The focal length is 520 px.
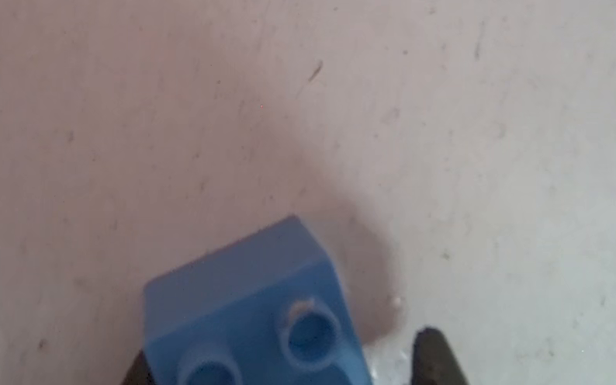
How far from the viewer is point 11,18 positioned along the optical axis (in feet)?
0.258

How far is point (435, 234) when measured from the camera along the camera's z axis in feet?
0.366

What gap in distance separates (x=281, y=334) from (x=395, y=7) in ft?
0.189

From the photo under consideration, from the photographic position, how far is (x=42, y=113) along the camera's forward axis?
0.084 meters

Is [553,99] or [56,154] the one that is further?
[553,99]

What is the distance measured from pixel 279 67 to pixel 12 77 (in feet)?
0.153

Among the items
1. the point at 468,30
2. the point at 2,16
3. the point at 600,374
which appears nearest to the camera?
the point at 2,16

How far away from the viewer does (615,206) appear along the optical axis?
0.122 m

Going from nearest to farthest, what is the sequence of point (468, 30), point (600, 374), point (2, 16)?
point (2, 16) → point (468, 30) → point (600, 374)

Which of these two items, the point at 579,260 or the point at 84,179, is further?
the point at 579,260

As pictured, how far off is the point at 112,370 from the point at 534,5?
0.104 m

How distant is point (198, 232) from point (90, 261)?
0.020 metres

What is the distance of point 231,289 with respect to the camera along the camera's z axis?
86 millimetres

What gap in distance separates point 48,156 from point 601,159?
0.360 ft

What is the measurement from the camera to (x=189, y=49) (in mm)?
88

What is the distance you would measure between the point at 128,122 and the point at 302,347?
0.148ft

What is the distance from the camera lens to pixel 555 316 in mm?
124

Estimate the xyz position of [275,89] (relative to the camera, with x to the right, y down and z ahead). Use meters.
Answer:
(-0.006, -0.018, 0.095)

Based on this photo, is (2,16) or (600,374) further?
(600,374)

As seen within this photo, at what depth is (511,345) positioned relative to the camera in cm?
12.3

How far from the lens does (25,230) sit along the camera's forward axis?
3.50 inches

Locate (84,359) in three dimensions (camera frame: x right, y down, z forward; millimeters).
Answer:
(-41, 28, 98)

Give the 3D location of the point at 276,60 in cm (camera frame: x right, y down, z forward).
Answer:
(-0.6, -2.3, 9.3)
